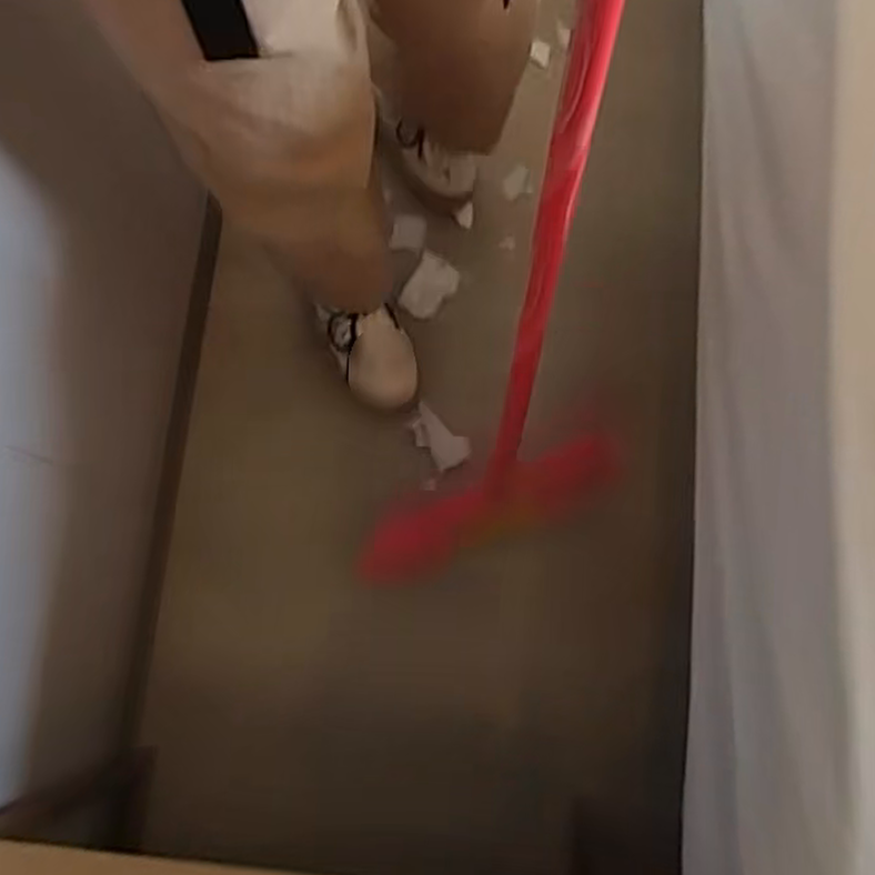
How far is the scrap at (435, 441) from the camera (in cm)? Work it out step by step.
Endpoints: (412, 415), (466, 460)
Real span ≈ 9.1 cm
Apparent span = √((466 − 412)² + (460 − 415)²) = 70 px
Focal length ≈ 840 px
Distance = focal length × real span / apparent span = 840 × 9.1 / 70 = 109.2 cm
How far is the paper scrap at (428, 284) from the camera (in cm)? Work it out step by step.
Endpoints: (445, 259), (413, 317)
Real span ≈ 8.8 cm
Apparent span = √((445 − 413)² + (317 − 259)²) = 66 px
Distance = focal length × real span / apparent span = 840 × 8.8 / 66 = 112.0 cm
